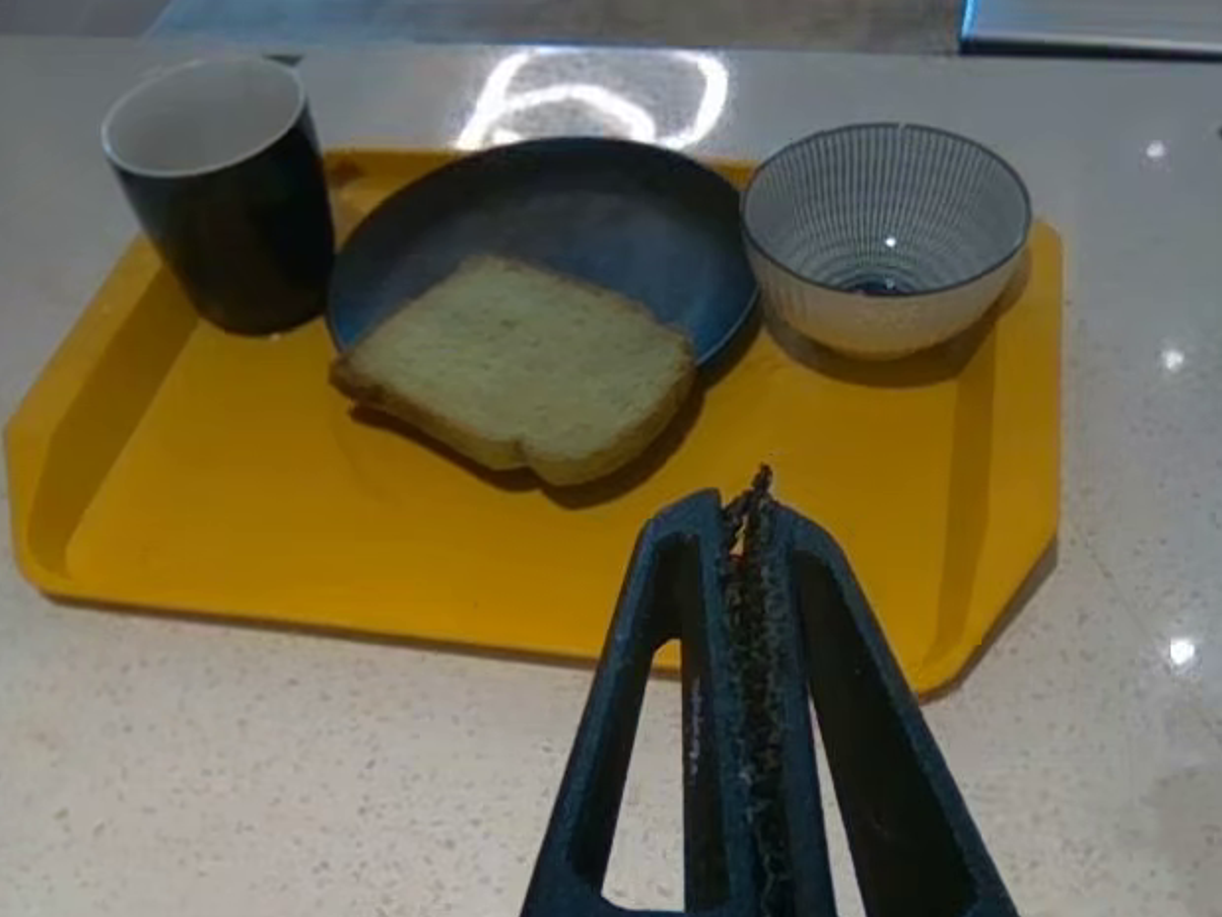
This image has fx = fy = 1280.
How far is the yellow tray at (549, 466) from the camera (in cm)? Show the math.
Actual size ≈ 42.5 cm
Opposite edges: (9, 476), (1057, 458)
Size in the image = √((1057 − 9)² + (476 − 458)²) = 1048 px
Depth = focal length × actual size / size in the image = 1280 × 42.5 / 1048 = 51.9 cm
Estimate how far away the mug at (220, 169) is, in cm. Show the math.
Actual size ≈ 12.3 cm
Opposite edges: (185, 65), (274, 331)
Size in the image = √((274 − 185)² + (331 − 65)²) = 280 px
Depth = focal length × actual size / size in the image = 1280 × 12.3 / 280 = 56.2 cm
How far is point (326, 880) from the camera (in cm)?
43.4
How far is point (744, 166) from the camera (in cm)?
63.1
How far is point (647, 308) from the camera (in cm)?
57.8
